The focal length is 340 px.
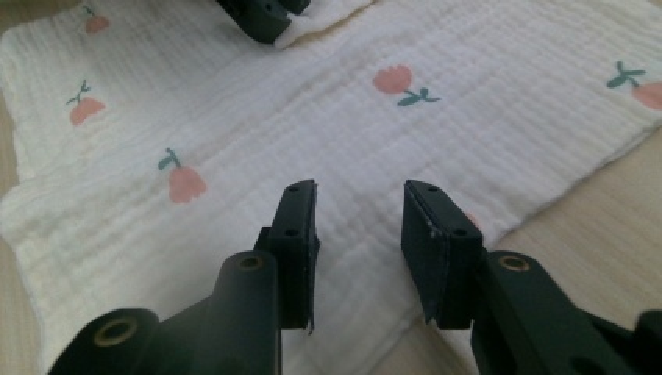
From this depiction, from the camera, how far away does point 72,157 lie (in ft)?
0.519

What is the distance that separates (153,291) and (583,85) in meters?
0.186

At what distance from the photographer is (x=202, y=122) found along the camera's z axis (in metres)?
0.156

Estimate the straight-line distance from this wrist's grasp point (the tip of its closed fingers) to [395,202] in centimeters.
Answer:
2.0

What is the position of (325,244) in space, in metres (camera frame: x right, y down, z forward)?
(-0.002, 0.020, 0.121)

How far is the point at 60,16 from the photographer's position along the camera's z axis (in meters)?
0.215

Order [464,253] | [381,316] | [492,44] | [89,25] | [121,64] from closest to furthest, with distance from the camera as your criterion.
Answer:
[464,253]
[381,316]
[492,44]
[121,64]
[89,25]

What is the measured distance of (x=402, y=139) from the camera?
0.449ft

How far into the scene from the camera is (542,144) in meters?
0.128

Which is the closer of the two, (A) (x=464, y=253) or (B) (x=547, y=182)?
(A) (x=464, y=253)

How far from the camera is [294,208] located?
0.082 meters

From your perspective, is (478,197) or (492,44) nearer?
(478,197)

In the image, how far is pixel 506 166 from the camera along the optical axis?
126 mm

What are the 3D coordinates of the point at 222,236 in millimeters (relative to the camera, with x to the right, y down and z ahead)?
(-41, 19, 128)

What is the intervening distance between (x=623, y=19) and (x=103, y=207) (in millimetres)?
242

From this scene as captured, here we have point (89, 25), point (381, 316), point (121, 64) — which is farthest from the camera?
point (89, 25)

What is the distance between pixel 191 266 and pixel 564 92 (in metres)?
0.162

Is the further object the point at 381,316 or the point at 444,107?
the point at 444,107

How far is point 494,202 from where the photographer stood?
0.394 feet

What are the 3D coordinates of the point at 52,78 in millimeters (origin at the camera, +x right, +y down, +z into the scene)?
(-154, -60, 187)

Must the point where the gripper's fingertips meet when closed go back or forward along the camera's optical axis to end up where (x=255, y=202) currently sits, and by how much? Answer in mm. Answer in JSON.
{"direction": "forward", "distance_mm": 21}

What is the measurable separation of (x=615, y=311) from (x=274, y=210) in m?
0.114

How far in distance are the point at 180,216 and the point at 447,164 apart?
0.106m

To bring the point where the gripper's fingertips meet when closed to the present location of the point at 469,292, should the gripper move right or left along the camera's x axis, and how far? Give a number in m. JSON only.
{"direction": "right", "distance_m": 0.020}

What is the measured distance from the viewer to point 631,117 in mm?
128

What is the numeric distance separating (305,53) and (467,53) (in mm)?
76

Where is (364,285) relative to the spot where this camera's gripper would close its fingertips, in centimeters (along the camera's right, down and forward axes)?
(0.3, 2.6, 0.1)
